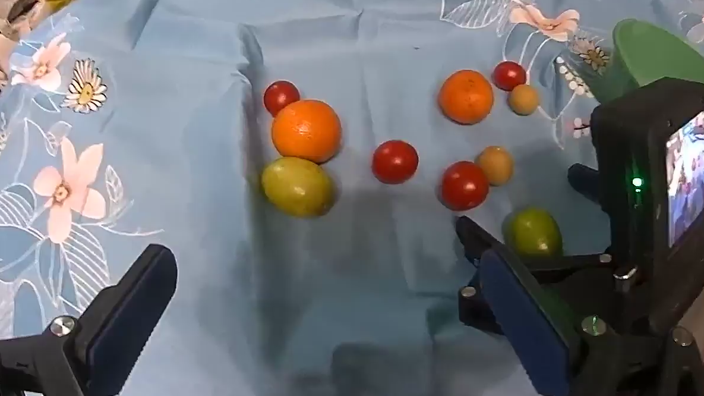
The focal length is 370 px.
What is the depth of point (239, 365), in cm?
16.0
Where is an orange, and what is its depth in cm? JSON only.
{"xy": [306, 127], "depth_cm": 22.6}
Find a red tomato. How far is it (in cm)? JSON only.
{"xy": [395, 159], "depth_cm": 22.7}
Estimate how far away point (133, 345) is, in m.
0.07
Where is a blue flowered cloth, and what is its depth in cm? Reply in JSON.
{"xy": [309, 371], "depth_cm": 13.7}
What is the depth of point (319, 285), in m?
0.20
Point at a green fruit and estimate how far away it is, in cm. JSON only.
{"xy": [296, 186], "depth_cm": 20.6}
